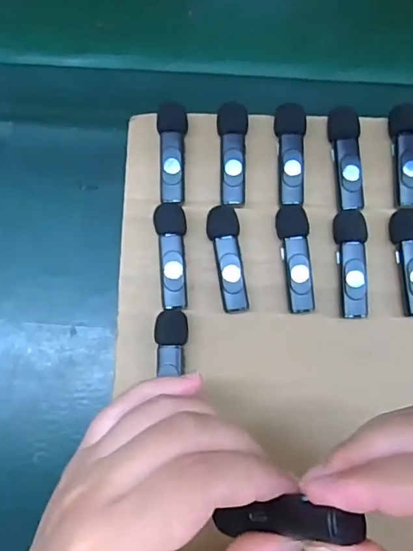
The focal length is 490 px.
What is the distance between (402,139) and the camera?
12.29 inches

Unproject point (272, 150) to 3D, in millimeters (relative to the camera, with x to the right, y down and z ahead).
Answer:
(42, -79, 316)

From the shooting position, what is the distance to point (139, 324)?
300 millimetres

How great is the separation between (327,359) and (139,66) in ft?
0.859

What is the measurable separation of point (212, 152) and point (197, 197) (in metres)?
0.033

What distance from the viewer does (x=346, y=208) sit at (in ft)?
1.013

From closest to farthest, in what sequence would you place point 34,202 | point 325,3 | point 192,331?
point 192,331, point 34,202, point 325,3

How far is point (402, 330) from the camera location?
30.5 cm

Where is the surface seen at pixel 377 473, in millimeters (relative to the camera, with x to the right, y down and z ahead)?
(53, 62, 156)

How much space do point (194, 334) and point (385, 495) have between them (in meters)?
0.157

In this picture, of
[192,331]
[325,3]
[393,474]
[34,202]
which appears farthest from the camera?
[325,3]

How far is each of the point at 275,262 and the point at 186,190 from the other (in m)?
0.073

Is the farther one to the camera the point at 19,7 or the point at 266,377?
the point at 19,7

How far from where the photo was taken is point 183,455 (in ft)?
0.553

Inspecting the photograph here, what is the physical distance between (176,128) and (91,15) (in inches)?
7.52

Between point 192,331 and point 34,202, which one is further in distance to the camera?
point 34,202

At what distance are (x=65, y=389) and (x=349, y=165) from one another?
0.237 metres

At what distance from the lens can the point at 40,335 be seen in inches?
13.47

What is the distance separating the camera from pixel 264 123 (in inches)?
12.51

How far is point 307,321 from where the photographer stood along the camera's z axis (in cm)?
30.5

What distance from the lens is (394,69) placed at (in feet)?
1.317

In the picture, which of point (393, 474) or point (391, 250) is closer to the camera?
point (393, 474)

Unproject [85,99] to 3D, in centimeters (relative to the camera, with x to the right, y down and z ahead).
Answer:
(-9.3, -13.5, 37.7)
